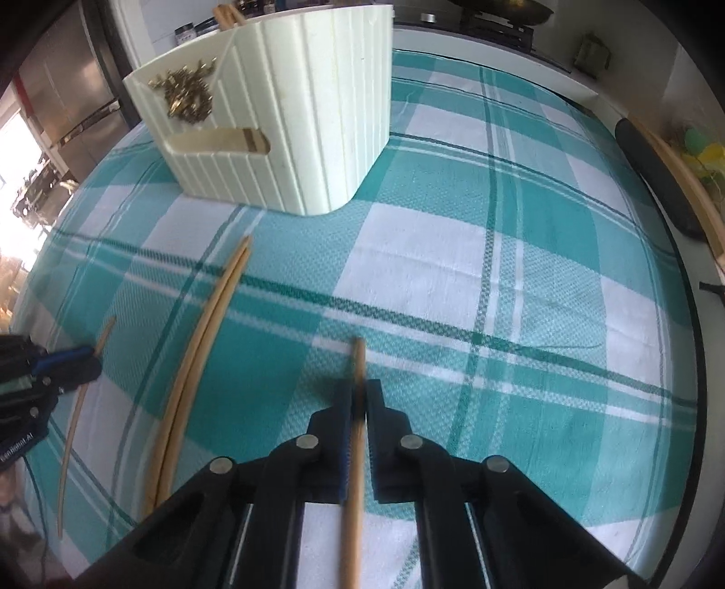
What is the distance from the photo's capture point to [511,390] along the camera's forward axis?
0.122m

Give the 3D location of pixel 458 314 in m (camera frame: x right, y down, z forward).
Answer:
(0.053, 0.001, 0.140)

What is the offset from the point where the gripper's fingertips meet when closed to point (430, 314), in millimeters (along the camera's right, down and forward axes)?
(37, -36, 12)

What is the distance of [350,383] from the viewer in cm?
11.7

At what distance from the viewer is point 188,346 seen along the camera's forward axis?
137 mm

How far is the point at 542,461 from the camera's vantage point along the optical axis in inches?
4.13

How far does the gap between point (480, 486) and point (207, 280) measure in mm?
172

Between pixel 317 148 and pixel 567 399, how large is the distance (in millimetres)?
190

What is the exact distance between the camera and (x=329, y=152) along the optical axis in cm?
13.0

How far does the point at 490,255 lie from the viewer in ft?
0.506

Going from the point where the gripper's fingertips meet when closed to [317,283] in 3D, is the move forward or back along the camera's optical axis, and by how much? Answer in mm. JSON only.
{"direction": "forward", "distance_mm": 22}

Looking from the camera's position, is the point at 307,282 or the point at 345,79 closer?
the point at 345,79

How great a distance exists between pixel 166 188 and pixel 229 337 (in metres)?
0.186

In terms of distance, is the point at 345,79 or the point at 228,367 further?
the point at 228,367

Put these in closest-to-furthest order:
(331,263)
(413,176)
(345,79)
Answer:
(345,79), (331,263), (413,176)

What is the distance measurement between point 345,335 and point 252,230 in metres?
0.096

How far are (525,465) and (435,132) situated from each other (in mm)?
266

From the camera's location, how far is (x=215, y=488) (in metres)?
0.052

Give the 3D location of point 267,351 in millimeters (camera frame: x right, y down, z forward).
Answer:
(-46, 20, 136)

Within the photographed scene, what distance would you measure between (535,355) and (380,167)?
16.7 centimetres

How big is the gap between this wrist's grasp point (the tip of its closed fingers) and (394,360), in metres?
0.022

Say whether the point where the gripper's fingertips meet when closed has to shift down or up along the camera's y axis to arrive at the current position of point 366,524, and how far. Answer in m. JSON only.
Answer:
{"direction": "down", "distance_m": 0.060}

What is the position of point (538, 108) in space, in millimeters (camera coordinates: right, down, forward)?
(270, -304, 261)

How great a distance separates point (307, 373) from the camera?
0.131 metres

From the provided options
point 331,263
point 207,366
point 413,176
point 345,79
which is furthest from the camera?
point 413,176

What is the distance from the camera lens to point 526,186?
0.593ft

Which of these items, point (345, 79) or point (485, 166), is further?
point (485, 166)
